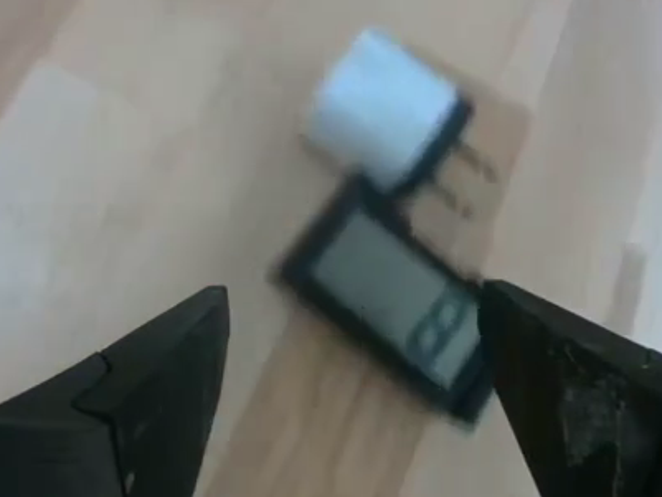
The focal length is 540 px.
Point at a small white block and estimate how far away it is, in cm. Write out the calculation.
Location: (383, 129)
Edges: (328, 74), (444, 157)
Size in the image = sqrt((444 - 328)^2 + (157 - 74)^2) = 143 px
Physical size: about 3.5 cm
Distance = focal length * physical size / size in the image = 540 * 3.5 / 143 = 13.2 cm
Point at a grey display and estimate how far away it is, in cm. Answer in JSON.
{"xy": [395, 317], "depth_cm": 13.5}
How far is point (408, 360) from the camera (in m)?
0.134
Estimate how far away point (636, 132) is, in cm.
18.2
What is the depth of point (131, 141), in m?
0.143
